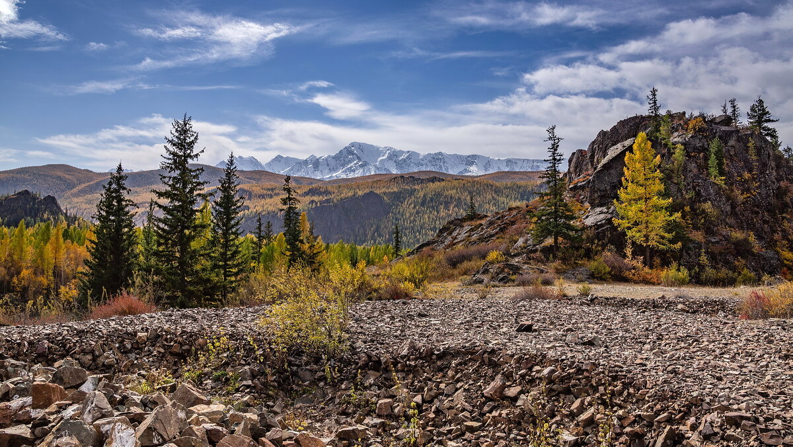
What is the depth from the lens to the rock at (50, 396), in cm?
386.9
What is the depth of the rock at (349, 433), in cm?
503.9
